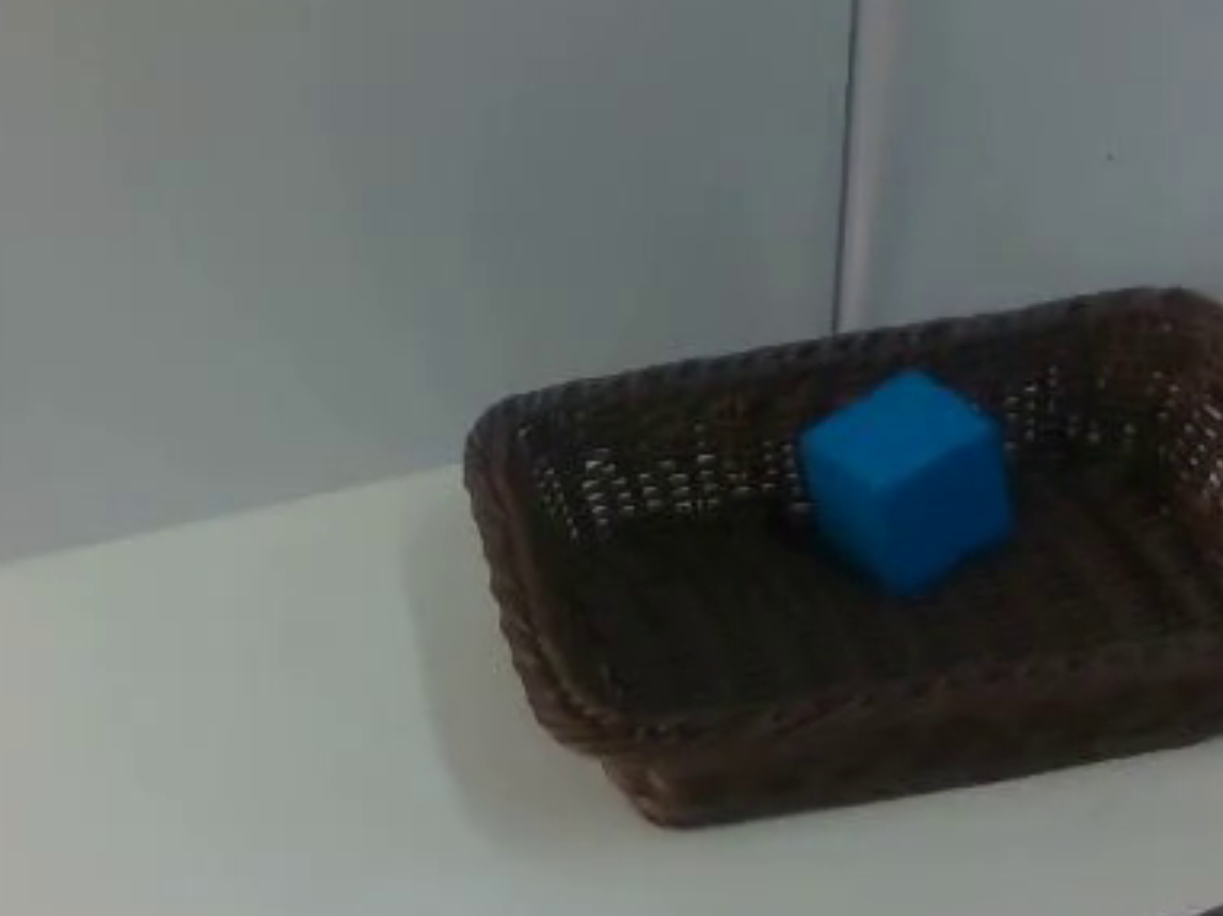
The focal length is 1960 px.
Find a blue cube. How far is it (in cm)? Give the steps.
Position in the image: (907, 478)
Edge pixels: (823, 535), (998, 428)
Apparent size = √((998 − 823)² + (535 − 428)²) = 205 px
Real size ≈ 7.1 cm
Depth = focal length × real size ÷ apparent size = 1960 × 7.1 ÷ 205 = 67.9 cm
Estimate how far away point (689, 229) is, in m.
0.762
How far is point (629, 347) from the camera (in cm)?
79.3
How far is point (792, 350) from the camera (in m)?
0.727
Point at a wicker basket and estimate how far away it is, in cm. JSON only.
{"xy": [1214, 549], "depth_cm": 70.3}
